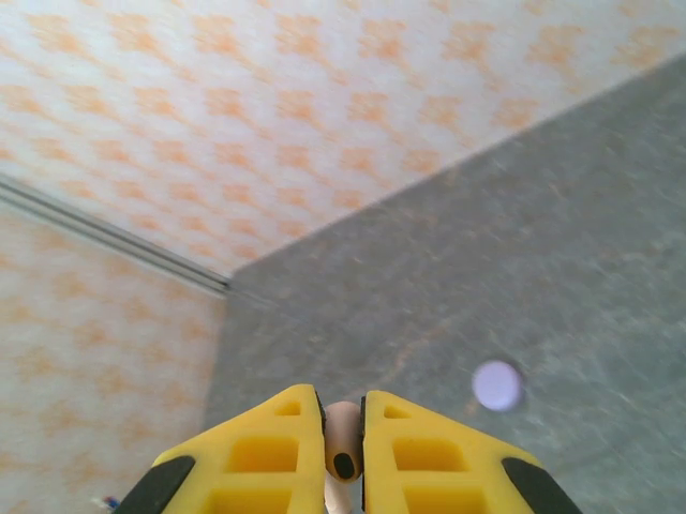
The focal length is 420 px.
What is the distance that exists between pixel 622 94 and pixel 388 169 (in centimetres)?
30.7

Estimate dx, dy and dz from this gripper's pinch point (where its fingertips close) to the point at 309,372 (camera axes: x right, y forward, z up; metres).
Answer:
(-0.059, 0.547, -0.146)

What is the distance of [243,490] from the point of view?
0.189 ft

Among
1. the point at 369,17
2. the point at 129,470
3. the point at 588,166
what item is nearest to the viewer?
the point at 369,17

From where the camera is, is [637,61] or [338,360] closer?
[637,61]

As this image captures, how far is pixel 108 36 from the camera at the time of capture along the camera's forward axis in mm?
480

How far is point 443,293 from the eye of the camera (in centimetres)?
53.6

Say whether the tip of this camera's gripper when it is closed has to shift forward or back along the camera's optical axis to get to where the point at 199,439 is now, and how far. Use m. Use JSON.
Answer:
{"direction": "back", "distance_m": 0.024}

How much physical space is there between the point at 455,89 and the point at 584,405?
377 mm

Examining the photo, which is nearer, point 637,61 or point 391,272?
point 637,61

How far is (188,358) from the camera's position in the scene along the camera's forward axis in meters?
0.88

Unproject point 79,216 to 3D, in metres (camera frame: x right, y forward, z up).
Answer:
(-0.500, 0.776, 0.069)

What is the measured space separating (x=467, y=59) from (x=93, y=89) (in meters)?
0.48

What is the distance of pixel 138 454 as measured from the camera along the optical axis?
74.8 cm

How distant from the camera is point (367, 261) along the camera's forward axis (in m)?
0.66

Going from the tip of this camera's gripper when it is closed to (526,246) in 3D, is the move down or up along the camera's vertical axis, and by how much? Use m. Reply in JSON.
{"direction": "up", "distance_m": 0.043}

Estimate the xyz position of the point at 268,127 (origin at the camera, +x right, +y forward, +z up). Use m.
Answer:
(-0.110, 0.585, 0.176)

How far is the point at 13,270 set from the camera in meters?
0.69

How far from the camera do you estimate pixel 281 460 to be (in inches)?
2.83

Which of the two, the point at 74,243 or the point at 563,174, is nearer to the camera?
the point at 563,174

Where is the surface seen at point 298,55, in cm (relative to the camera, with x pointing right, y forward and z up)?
(-5.7, 48.8, 23.2)

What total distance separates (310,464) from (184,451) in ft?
0.07

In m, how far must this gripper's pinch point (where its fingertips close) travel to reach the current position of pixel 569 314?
0.40

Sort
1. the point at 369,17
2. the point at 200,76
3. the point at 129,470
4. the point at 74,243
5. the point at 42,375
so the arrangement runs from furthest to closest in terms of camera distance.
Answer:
the point at 74,243 > the point at 129,470 > the point at 42,375 > the point at 200,76 > the point at 369,17

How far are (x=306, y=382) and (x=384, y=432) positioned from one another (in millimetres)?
593

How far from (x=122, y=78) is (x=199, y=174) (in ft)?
0.60

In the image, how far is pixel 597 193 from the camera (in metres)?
0.46
